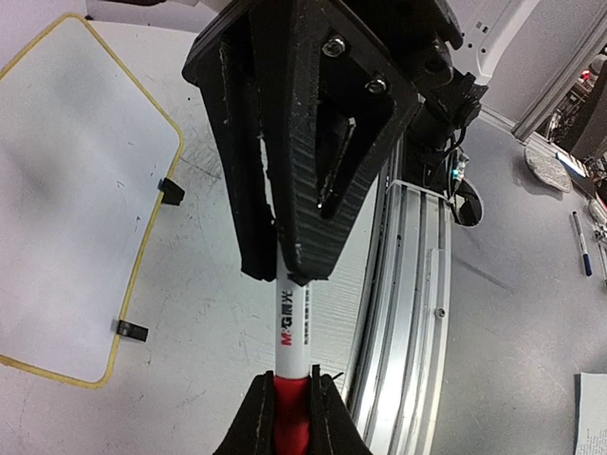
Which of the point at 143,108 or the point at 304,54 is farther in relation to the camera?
the point at 143,108

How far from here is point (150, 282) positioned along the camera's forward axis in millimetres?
305

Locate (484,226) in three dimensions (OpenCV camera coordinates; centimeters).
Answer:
(27.8, 0.7, 42.0)

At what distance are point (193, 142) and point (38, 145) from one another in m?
0.22

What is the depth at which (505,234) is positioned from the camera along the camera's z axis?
42.1 centimetres

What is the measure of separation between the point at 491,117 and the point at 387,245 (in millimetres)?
450

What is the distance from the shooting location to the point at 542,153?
0.57 meters

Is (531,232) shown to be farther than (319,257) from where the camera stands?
Yes

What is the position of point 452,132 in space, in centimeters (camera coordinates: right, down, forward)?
(23.1, -13.1, 42.3)

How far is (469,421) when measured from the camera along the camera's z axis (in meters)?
0.28

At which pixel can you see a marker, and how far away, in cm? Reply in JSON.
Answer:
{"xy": [296, 327], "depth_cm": 8.3}

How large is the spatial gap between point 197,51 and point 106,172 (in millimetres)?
213

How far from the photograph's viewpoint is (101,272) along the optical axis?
0.24m

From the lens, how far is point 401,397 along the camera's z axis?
0.28 meters

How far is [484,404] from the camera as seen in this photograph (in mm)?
289

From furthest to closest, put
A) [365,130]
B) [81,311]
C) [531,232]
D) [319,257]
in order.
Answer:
[531,232], [81,311], [365,130], [319,257]

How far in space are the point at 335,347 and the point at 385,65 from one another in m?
0.28

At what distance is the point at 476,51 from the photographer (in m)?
0.31
